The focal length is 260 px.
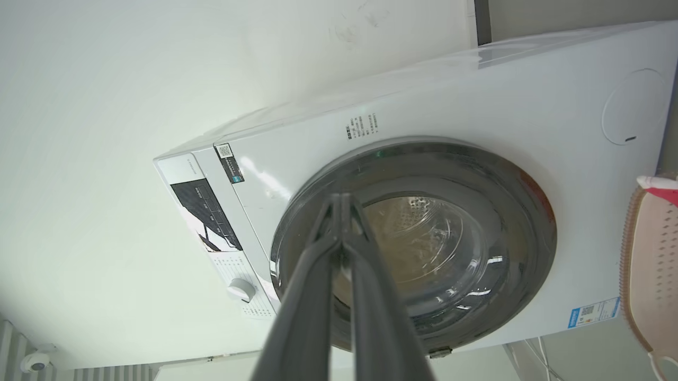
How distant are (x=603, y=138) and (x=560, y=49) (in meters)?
0.165

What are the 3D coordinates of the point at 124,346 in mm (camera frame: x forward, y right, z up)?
(1678, -1418, -1068)

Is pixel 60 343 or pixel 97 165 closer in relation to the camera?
pixel 97 165

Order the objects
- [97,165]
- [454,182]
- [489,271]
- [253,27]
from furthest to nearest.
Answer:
1. [97,165]
2. [253,27]
3. [489,271]
4. [454,182]

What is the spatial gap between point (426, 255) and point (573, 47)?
1.367ft

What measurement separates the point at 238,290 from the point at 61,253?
153.3 centimetres

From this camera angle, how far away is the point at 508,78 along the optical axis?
354 millimetres

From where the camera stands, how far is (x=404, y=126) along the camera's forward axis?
1.256ft

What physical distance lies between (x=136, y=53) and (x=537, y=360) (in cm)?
199.5

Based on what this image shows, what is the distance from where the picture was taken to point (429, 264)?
55.7 centimetres

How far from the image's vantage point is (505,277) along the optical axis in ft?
1.546

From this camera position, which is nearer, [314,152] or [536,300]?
[314,152]

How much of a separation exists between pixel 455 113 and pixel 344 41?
0.639m

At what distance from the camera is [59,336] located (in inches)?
66.16

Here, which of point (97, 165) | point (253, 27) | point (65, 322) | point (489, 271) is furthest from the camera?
point (65, 322)

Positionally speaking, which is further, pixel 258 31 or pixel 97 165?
pixel 97 165

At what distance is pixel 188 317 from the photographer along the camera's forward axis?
151.2cm

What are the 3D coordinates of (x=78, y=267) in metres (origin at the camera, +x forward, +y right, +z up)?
(1.384, -1.429, -0.442)

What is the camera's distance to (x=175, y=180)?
0.443 m

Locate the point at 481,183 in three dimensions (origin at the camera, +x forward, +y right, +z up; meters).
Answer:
(0.376, 0.209, 0.007)

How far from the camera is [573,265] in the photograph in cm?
49.0

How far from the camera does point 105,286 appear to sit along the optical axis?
56.41 inches

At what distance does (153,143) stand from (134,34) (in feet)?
1.311
